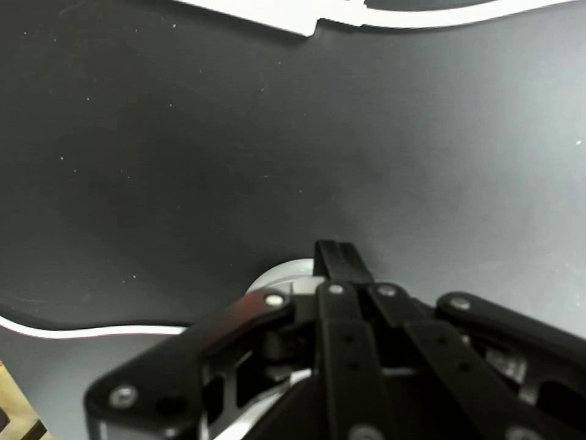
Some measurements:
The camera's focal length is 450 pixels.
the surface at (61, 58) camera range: 34.6 centimetres
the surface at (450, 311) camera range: 12.3 centimetres
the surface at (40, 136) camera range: 37.0 centimetres
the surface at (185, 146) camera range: 35.0 centimetres
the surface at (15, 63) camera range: 35.3 centimetres
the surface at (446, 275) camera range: 34.6 centimetres
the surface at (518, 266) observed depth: 33.5 centimetres
